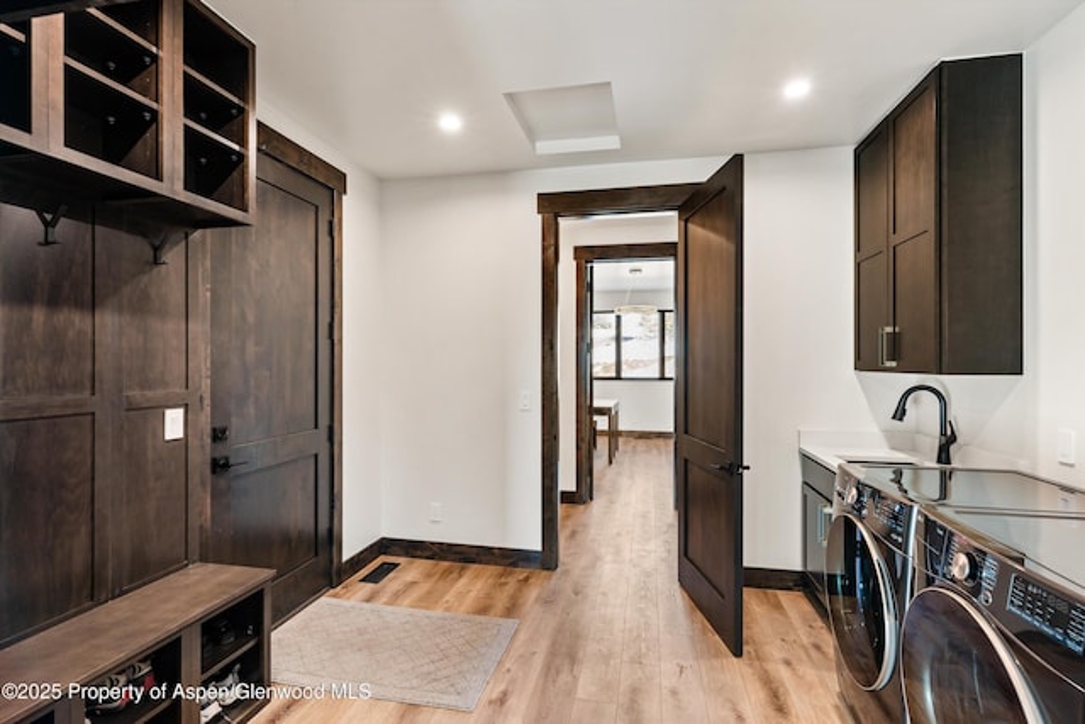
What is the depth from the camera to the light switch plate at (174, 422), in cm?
202.1
